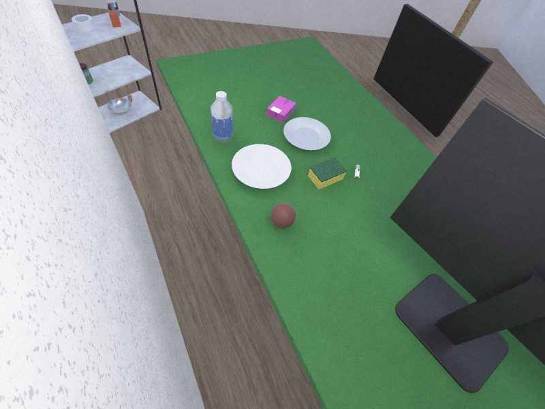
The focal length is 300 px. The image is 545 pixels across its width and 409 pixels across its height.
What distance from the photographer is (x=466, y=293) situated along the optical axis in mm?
758

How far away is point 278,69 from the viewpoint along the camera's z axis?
1247 mm

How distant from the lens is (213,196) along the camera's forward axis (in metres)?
1.991

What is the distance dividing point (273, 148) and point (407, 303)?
1.860 ft

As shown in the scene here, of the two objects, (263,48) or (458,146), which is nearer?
(458,146)

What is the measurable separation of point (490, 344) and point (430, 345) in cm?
14.2

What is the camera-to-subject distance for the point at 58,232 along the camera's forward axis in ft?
1.022

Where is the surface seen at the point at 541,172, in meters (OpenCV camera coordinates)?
(0.372, -0.044, 0.418)

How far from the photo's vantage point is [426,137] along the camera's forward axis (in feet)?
8.438

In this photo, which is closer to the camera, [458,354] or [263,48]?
[458,354]

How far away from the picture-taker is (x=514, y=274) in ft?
1.686

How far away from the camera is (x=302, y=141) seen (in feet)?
3.305

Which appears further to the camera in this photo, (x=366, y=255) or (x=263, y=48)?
(x=263, y=48)

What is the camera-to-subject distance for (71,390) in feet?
0.741

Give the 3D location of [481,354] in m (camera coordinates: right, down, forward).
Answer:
(0.460, 0.330, 0.667)

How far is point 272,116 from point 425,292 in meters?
0.719

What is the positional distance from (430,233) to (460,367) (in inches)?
11.80
